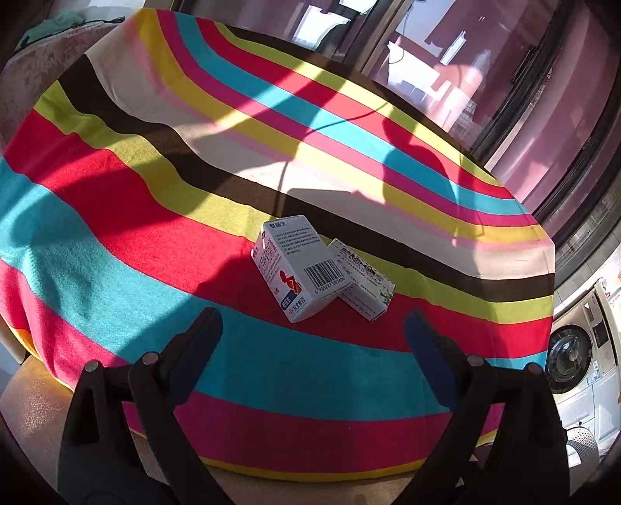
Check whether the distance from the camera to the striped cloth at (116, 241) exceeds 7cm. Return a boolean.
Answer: True
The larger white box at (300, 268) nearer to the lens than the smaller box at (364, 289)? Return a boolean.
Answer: True
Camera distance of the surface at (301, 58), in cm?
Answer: 38.8cm
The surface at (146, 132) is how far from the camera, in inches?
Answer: 7.0in
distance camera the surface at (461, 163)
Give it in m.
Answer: 0.491m
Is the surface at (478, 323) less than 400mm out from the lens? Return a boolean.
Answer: True
